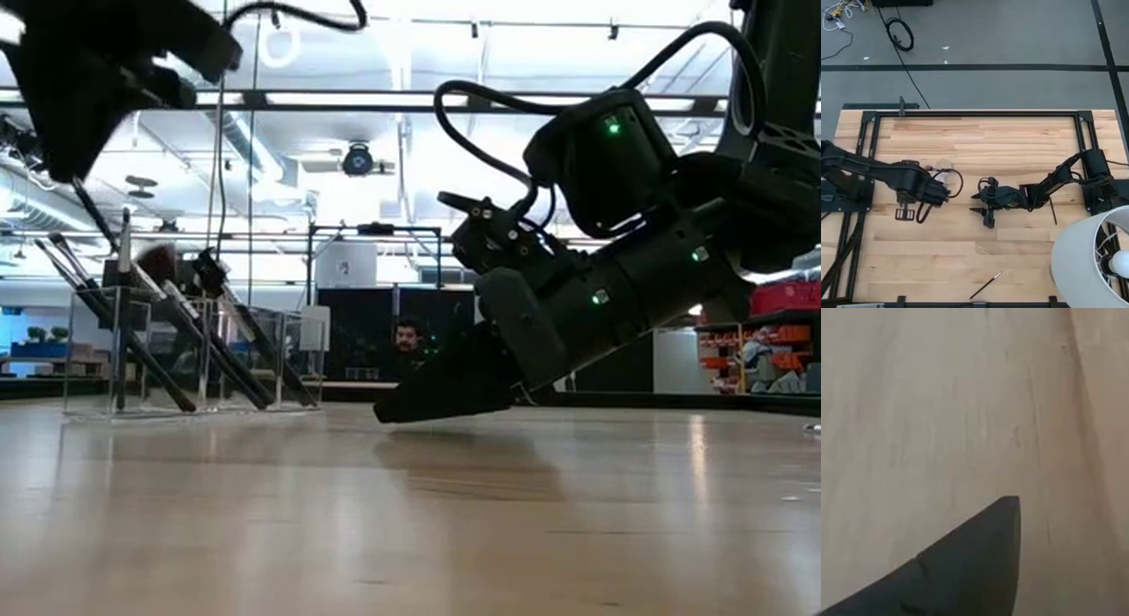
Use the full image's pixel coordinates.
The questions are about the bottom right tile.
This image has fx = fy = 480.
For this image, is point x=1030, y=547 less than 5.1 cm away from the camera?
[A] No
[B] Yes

A

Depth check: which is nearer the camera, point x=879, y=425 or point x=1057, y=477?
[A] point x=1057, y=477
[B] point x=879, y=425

A

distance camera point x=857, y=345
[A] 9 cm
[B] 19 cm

B

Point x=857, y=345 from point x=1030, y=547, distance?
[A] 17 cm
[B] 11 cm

B

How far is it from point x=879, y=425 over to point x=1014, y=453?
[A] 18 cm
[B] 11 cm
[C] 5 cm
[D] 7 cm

C

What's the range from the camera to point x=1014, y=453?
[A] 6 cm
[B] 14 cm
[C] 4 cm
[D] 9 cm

B

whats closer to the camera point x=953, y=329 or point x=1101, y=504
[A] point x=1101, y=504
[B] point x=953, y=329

A

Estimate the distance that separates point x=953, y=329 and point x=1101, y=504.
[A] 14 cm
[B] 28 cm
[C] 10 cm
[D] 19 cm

C

